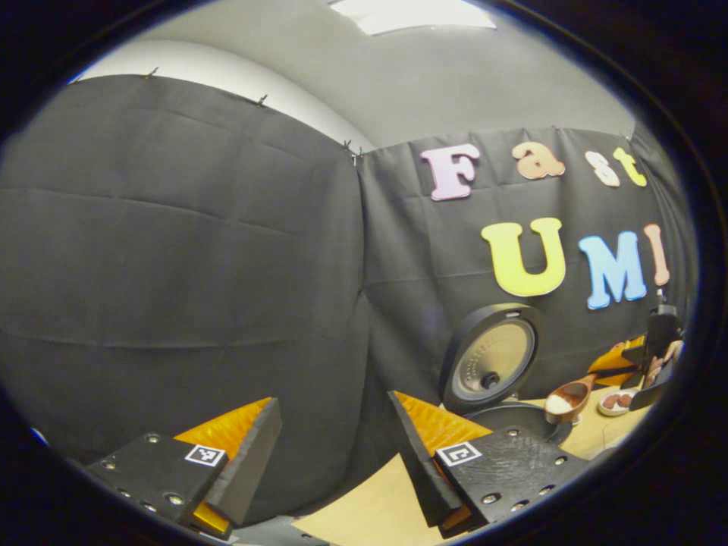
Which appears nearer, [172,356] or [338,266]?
[172,356]

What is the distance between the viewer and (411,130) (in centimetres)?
273.9

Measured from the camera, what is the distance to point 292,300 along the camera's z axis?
30.96 inches

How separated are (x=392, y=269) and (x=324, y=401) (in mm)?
688

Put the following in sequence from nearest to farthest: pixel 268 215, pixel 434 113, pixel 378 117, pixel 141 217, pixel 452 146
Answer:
1. pixel 141 217
2. pixel 268 215
3. pixel 452 146
4. pixel 434 113
5. pixel 378 117

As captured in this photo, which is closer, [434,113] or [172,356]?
[172,356]

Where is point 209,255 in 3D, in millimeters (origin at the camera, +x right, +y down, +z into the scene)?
(-422, -55, 567)

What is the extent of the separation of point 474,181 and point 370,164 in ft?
1.994

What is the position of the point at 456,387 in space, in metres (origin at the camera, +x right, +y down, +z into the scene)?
(0.202, 0.268, 0.430)

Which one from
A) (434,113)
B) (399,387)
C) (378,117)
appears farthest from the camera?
(378,117)

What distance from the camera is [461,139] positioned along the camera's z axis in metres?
1.077

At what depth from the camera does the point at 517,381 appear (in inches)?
17.64

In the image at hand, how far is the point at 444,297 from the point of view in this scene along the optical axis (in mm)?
957

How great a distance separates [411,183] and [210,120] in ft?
3.203

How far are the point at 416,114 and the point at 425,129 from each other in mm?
324

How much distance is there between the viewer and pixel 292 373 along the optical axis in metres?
0.711

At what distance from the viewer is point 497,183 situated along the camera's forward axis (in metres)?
0.951

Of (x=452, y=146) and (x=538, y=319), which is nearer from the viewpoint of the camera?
(x=538, y=319)

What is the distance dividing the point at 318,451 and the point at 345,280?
0.828 m

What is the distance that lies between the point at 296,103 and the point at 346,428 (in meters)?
2.870

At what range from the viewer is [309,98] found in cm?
196.4

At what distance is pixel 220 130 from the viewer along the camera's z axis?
620mm

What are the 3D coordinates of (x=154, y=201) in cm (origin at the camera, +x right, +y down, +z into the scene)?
(-54.0, -22.0, 42.9)
